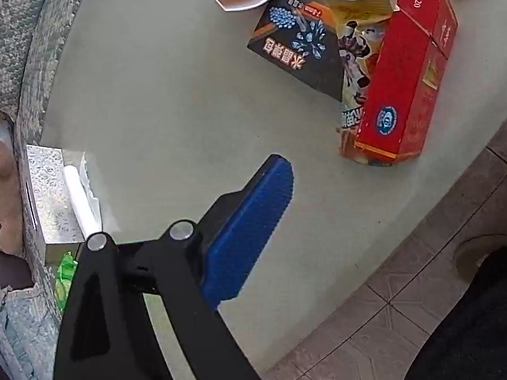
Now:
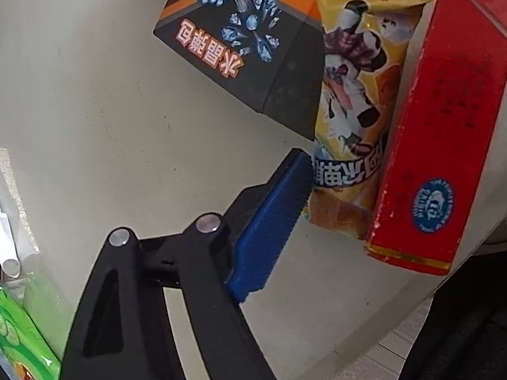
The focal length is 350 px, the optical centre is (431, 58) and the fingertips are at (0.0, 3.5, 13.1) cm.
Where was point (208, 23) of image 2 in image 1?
[283, 39]
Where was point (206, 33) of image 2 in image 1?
[282, 45]
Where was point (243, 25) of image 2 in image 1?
[304, 39]
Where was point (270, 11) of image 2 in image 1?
[320, 30]
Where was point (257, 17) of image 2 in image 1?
[312, 34]
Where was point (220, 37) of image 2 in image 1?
[290, 47]
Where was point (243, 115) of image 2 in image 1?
[304, 92]
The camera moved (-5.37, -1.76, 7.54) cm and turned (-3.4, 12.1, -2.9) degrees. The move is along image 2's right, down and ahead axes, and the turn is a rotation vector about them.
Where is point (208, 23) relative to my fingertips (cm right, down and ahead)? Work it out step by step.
In image 1: (283, 39)
Lens distortion: too large to triangulate
Estimated depth ≈ 11.7 cm
Right of the camera ≈ -8.8 cm
Down from the camera ≈ -1.4 cm
Offset = (right, down, depth) - fingertips = (-8.8, -1.4, 11.7) - (0.0, 3.5, 13.1) = (-8.8, -4.9, -1.4) cm
If I closed now, would that point be between the fingertips? no
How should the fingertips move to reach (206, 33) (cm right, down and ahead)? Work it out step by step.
In image 1: (282, 45)
Lens distortion: large, but it mostly cancels out here
Without the rotation = (282, 45) rotated by (3.4, -12.1, 2.9) degrees = (185, 11)
Shift in y = 11 - 33 = -22 px
Pixels from centre = 11 - 58 = -47 px
Depth = (focal length × move down - pixels from centre × move ahead) / shift = (350 × (-1.76) - (-47) × 7.54) / (-22) = (-616 - (-354.38)) / (-22) = -261.62 / (-22) = 11.9 cm
Right of the camera ≈ -9.0 cm
Down from the camera ≈ -1.0 cm
Offset = (right, down, depth) - fingertips = (-9.0, -1.0, 11.9) - (0.0, 3.5, 13.1) = (-9.0, -4.5, -1.2) cm
If I closed now, would that point be between the fingertips? no
